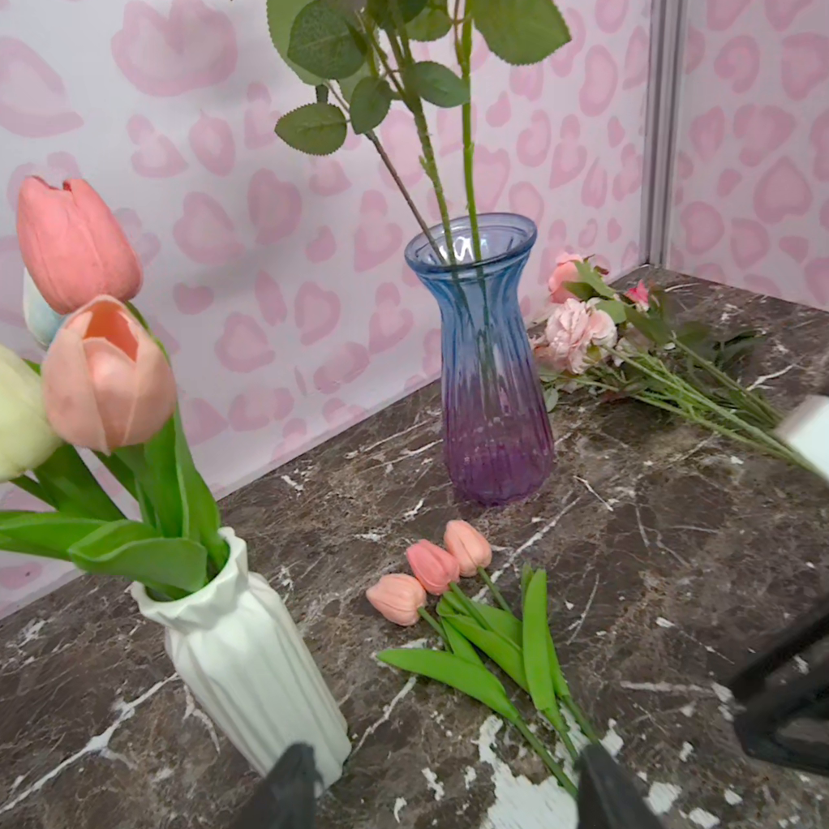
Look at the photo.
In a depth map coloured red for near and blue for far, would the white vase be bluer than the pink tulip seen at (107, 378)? yes
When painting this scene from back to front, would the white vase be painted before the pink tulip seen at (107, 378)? yes
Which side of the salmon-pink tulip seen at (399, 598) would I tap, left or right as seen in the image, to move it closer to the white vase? right
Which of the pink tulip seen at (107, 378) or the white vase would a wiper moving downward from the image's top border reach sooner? the pink tulip
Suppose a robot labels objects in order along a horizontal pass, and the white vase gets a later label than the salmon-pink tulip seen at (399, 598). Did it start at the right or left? right
